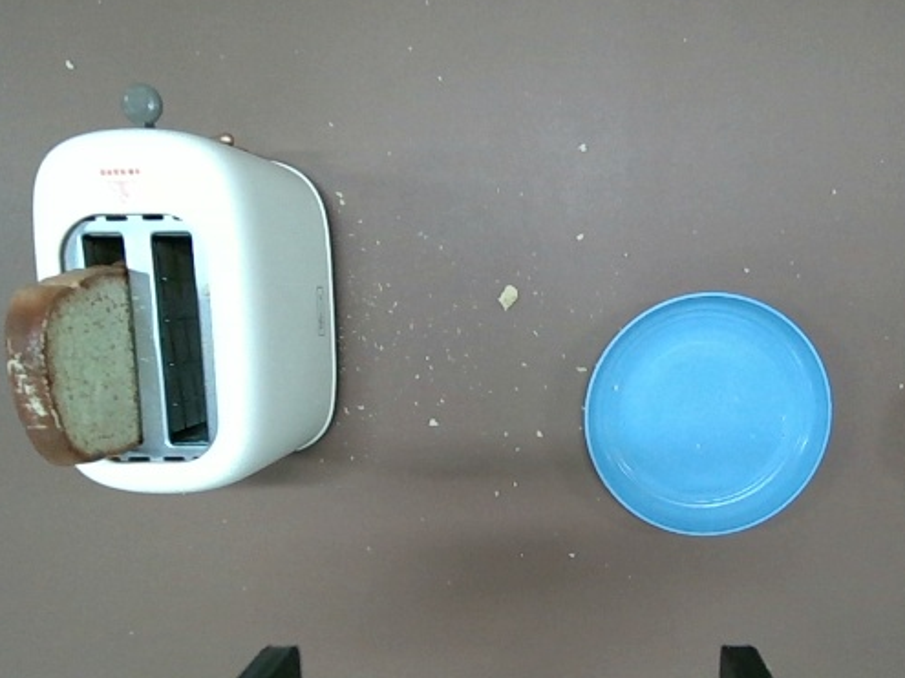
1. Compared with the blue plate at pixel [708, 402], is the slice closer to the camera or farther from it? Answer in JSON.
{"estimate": "closer"}
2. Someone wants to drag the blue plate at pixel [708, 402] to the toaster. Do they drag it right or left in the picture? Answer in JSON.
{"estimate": "left"}
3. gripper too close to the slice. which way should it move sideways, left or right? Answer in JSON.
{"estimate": "right"}
